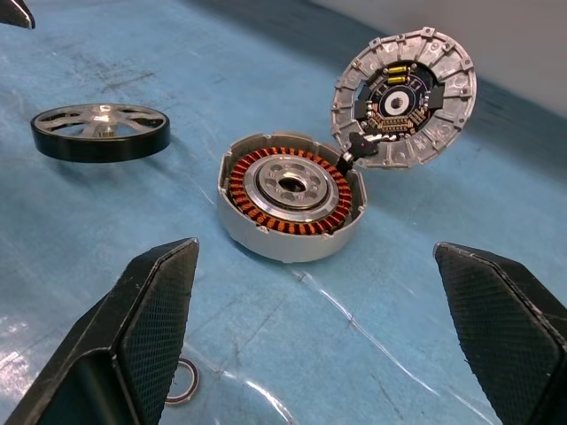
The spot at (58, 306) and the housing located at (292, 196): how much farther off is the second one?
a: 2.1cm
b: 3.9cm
b: 3.9cm
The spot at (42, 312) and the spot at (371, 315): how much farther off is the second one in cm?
2.8cm
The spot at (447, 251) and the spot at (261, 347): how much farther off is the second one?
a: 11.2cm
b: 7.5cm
b: 7.5cm
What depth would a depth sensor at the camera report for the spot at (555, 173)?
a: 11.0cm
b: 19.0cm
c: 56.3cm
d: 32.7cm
d: 32.7cm
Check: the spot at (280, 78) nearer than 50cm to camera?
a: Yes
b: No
a: Yes
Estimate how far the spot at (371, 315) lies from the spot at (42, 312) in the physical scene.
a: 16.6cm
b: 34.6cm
a: 16.6cm
